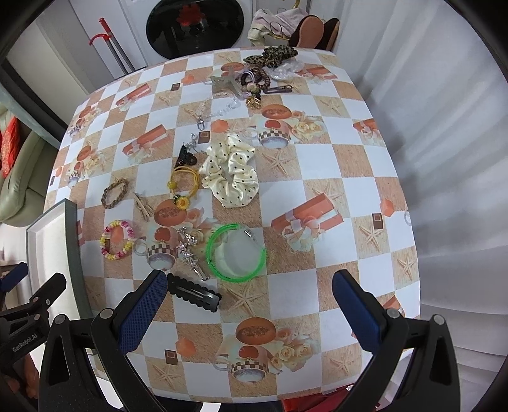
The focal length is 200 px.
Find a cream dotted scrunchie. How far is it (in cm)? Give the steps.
Location: (231, 181)
Opposite edges: (224, 140), (232, 207)
Size in the image = √((232 − 224)² + (207 − 140)²) = 67 px
True size ≈ 9.0 cm
Distance = focal length × true size ÷ size in the image = 200 × 9.0 ÷ 67 = 26.9 cm
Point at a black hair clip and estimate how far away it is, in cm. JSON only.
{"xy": [186, 157], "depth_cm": 27.7}
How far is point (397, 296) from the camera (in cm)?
22.6
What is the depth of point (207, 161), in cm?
23.4
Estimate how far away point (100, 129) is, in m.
0.326
